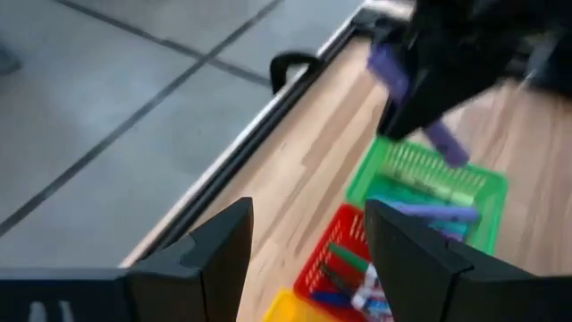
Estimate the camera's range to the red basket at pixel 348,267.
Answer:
The red basket at pixel 348,267 lies at roughly 30.9 cm from the camera.
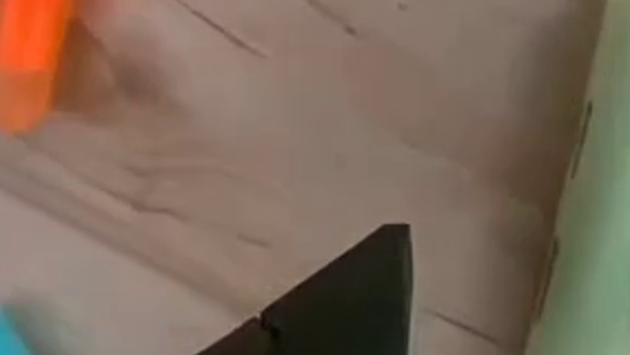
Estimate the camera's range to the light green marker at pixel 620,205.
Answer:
The light green marker at pixel 620,205 lies at roughly 9.9 cm from the camera.
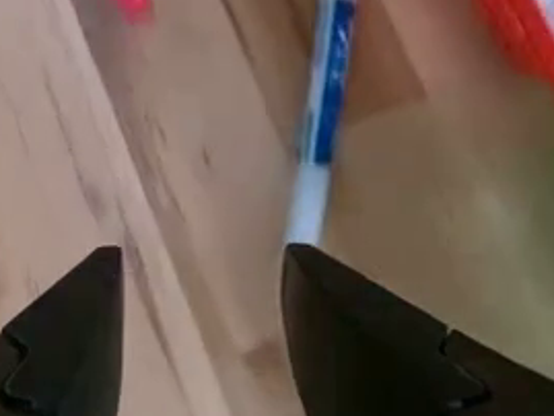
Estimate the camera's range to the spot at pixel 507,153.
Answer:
The spot at pixel 507,153 lies at roughly 20.1 cm from the camera.
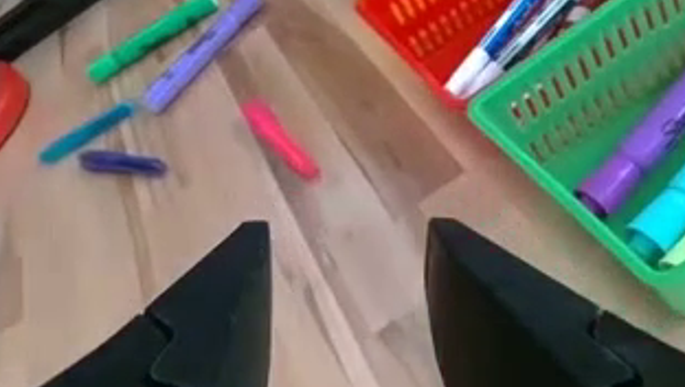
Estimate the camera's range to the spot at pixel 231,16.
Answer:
The spot at pixel 231,16 lies at roughly 52.4 cm from the camera.
